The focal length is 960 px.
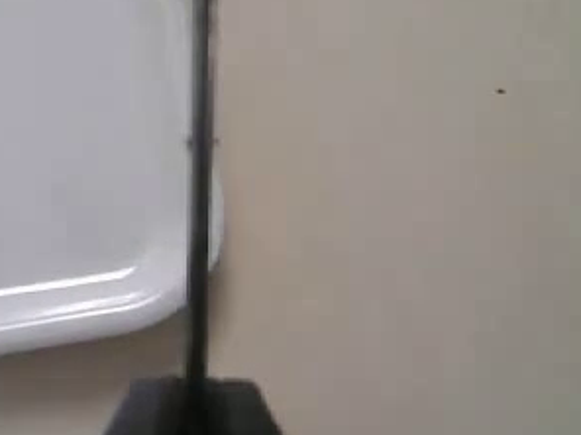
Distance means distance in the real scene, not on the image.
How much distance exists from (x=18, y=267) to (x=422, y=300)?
0.359ft

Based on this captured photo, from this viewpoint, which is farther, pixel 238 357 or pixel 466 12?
pixel 466 12

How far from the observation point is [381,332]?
0.869 feet

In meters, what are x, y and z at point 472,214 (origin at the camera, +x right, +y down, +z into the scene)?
(0.051, -0.001, 0.282)

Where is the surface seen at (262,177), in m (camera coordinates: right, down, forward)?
(-0.008, -0.011, 0.271)

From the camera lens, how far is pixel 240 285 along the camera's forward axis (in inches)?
10.24

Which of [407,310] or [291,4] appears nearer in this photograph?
[407,310]

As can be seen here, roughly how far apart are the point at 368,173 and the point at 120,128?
7.1 cm

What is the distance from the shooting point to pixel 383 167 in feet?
0.918

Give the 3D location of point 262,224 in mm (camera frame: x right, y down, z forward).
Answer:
(-8, 2, 267)

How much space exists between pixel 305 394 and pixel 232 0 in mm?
117

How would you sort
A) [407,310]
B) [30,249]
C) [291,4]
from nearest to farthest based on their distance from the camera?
[30,249] < [407,310] < [291,4]

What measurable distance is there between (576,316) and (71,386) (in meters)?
0.139

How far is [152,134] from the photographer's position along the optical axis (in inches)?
10.45

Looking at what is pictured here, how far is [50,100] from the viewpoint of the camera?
10.32 inches

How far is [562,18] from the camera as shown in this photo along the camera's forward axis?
0.309 metres

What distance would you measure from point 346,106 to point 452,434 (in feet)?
0.312

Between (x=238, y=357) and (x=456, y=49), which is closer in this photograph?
(x=238, y=357)

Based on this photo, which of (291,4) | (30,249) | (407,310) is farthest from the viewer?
(291,4)

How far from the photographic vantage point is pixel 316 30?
289 millimetres

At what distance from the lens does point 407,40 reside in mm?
294

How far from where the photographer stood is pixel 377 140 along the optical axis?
0.926 ft

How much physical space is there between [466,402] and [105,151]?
118mm
